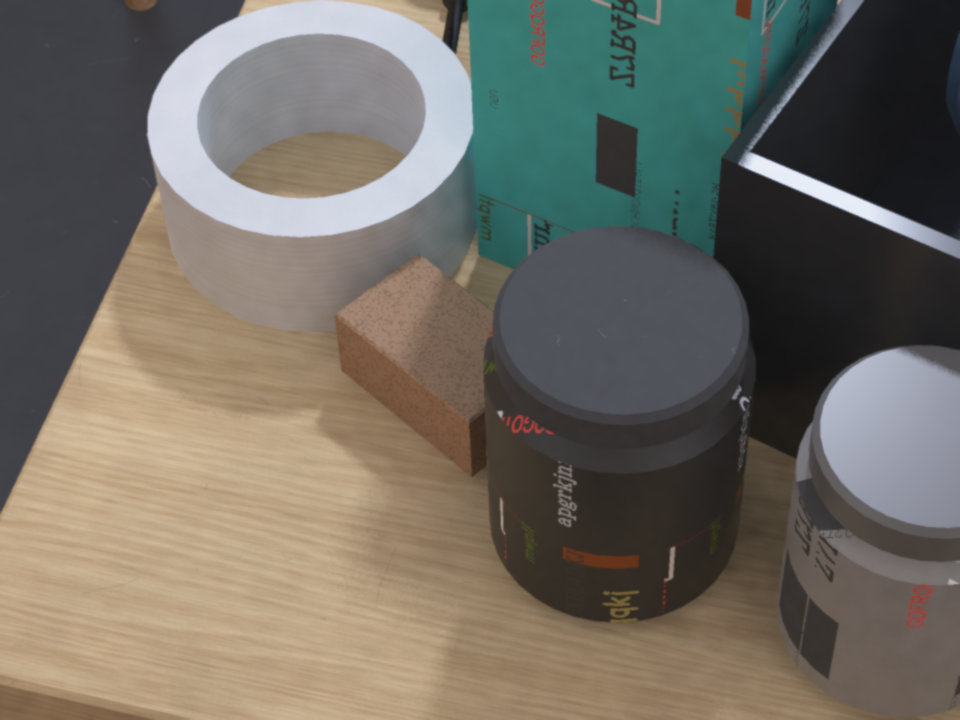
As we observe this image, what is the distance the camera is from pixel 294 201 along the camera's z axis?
2.388 feet

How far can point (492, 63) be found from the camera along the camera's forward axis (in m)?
0.70

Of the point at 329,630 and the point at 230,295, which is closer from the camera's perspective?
the point at 329,630

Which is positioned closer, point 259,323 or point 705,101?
point 705,101

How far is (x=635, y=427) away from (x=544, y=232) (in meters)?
0.15

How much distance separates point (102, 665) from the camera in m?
0.68

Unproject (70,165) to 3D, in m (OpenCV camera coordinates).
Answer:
(-0.337, -0.160, 1.870)

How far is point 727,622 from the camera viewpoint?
0.68 m

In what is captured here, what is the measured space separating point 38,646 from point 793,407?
9.49 inches

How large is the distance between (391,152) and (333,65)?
0.04 m

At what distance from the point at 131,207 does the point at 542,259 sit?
1242mm

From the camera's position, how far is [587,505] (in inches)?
24.82

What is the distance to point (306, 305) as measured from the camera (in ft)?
2.44

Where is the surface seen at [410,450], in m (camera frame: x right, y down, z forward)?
(-0.022, 0.029, 0.725)

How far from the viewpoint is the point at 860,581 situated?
0.61 metres

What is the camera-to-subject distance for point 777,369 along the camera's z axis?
691 millimetres

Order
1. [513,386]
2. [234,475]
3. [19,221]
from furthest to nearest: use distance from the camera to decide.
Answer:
[19,221], [234,475], [513,386]
